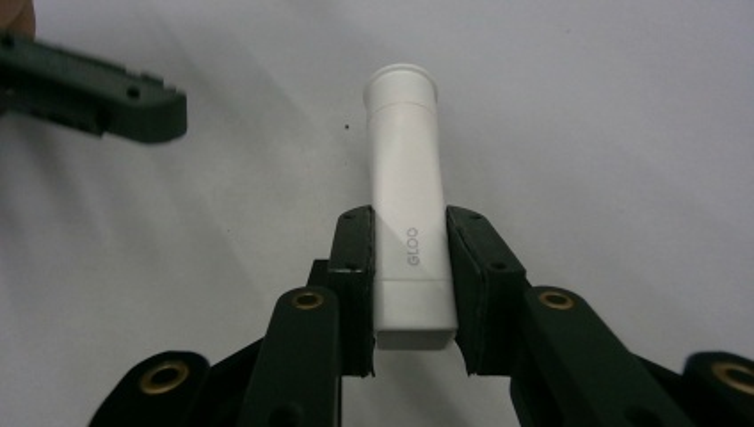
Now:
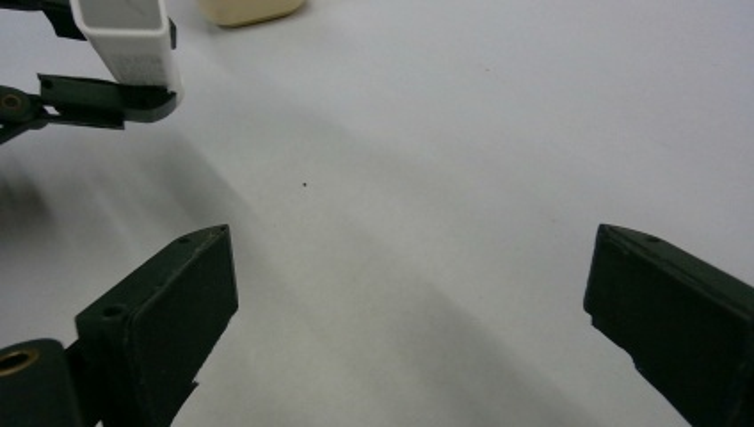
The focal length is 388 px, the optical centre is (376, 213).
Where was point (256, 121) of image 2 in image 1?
[303, 51]
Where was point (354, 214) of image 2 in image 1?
hidden
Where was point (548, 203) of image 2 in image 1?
[618, 190]
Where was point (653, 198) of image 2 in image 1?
[744, 204]
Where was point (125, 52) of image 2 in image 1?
moved
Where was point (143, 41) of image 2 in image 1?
moved
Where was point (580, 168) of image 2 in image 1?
[661, 157]
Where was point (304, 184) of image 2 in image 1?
[347, 126]
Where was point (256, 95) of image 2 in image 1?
[306, 22]
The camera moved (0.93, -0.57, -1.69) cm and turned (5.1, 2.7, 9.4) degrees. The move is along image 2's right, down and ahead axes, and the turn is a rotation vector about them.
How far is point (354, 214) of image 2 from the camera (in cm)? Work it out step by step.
Match in image 1: hidden, so can't triangulate
Estimated depth ≈ 18.2 cm
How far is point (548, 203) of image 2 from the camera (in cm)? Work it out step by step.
Match in image 1: (618, 190)
Lens distortion: small
Without the rotation = (618, 190) rotated by (-5.1, -2.7, -9.4) degrees = (588, 188)
Disparity in x = 588 - 548 = 40 px
Pixels from centre = 588 - 376 = 212 px
Depth = (focal length * move right - pixels from centre * move ahead) / disparity = (388 * 0.93 - 212 * (-1.69)) / 40 = (360.84 - (-358.28)) / 40 = 719.12 / 40 = 18.0 cm
